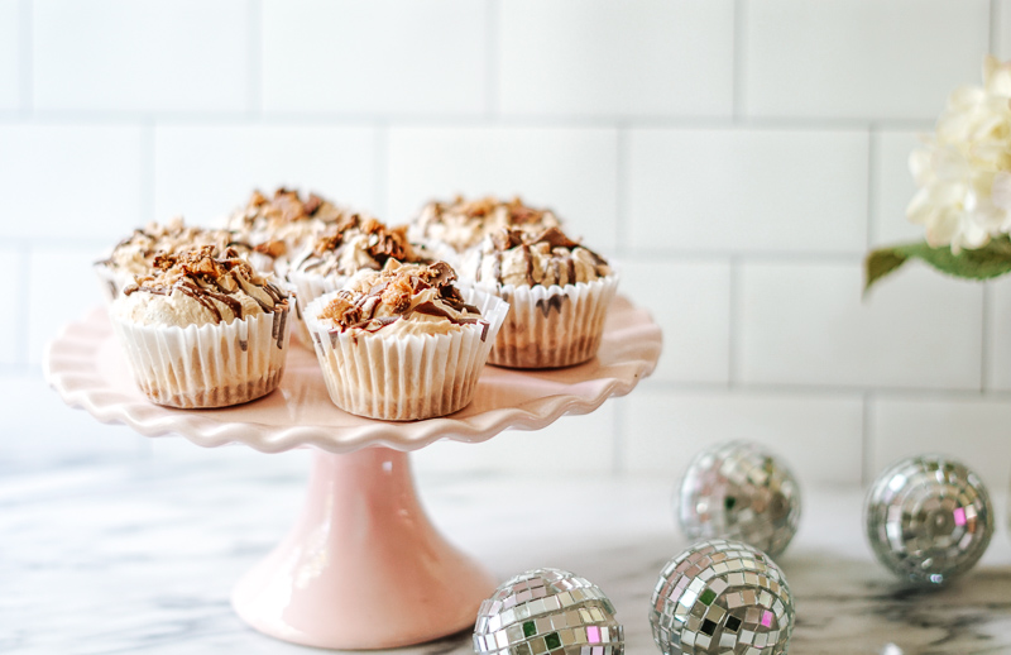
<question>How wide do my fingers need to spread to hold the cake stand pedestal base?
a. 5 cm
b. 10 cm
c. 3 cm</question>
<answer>b</answer>
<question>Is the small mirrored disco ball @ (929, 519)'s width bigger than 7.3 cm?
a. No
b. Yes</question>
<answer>a</answer>
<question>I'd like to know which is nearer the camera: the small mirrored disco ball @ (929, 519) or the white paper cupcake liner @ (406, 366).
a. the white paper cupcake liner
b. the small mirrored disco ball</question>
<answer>a</answer>
